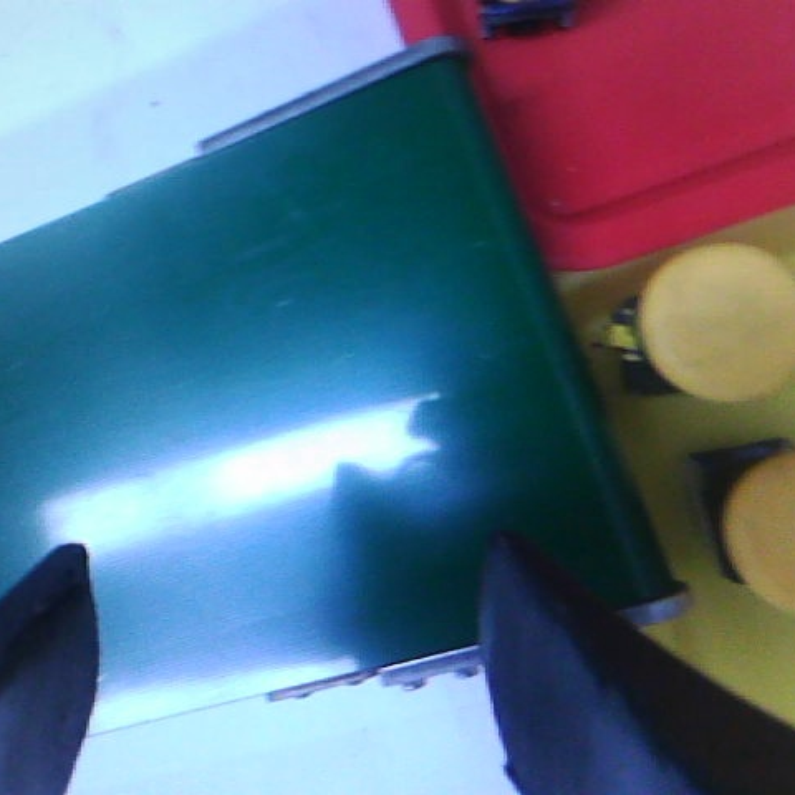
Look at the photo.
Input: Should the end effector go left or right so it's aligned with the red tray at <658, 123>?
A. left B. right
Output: B
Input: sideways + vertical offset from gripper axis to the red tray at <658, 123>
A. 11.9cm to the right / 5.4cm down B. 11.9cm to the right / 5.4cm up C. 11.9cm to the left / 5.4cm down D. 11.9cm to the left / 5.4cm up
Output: B
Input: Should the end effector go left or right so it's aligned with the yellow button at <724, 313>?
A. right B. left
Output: A
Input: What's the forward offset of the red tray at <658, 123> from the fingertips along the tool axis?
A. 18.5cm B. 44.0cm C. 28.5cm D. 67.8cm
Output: A
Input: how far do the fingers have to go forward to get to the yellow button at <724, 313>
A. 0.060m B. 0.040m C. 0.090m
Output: C
